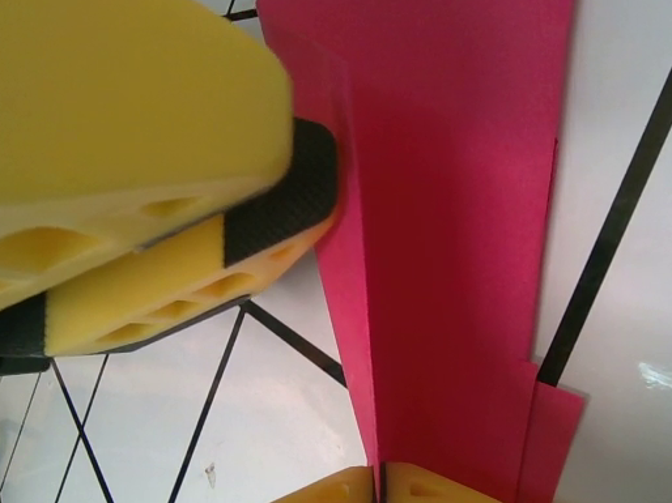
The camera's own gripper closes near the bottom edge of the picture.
<question>Looking at this frame, should the TCP go left to align with the paper at (x=449, y=221)?</question>
<answer>no</answer>
<question>What's the camera's distance to the paper at (x=449, y=221)?</question>
<answer>4 inches</answer>
